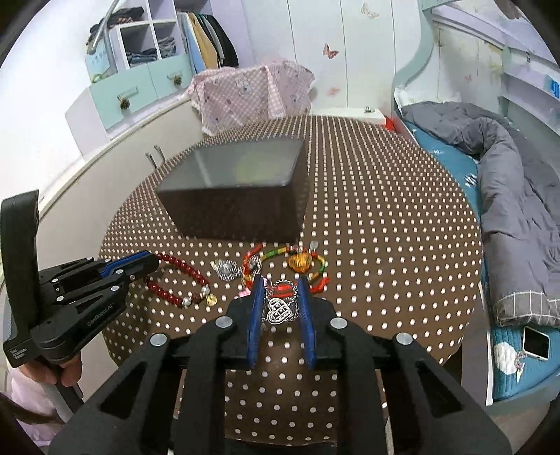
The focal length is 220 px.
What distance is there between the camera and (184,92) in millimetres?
1010

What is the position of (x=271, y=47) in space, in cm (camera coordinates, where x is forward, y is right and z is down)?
(125.2, -5.7, -142.0)

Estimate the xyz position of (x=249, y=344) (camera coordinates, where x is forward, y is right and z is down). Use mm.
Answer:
(67, -10, 40)

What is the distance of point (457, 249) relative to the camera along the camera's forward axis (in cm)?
16.1

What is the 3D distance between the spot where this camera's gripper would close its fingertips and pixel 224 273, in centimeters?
7.6

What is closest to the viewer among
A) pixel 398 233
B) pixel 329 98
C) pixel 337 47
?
pixel 398 233

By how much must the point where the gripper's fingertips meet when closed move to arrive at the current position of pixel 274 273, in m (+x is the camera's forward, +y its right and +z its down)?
(0.054, -0.005, 0.003)

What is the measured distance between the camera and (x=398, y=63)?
1095mm

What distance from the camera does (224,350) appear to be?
64mm

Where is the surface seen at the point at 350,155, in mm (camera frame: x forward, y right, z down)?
(306, 110, -111)

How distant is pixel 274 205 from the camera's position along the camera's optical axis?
0.570 ft

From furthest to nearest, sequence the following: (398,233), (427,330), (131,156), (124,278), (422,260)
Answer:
(131,156)
(398,233)
(422,260)
(124,278)
(427,330)

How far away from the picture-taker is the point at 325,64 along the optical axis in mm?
1290

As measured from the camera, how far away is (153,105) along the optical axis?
843 millimetres

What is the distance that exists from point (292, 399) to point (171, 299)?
13.5 centimetres

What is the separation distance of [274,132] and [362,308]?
1.238 ft

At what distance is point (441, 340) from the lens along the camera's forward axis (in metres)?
0.111

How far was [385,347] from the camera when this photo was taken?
63mm

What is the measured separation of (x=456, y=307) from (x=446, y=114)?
4.716ft

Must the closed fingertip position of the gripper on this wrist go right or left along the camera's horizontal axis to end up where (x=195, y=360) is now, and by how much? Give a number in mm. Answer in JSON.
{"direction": "left", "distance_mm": 27}

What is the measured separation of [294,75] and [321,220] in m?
1.351

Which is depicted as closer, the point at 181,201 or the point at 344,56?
the point at 181,201

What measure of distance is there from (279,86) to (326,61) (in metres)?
0.726

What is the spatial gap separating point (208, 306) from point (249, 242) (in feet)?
0.251

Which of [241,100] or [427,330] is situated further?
[241,100]

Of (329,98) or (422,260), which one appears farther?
(329,98)

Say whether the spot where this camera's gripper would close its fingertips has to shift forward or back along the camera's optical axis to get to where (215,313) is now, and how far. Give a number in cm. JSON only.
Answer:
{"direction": "forward", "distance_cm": 3.5}
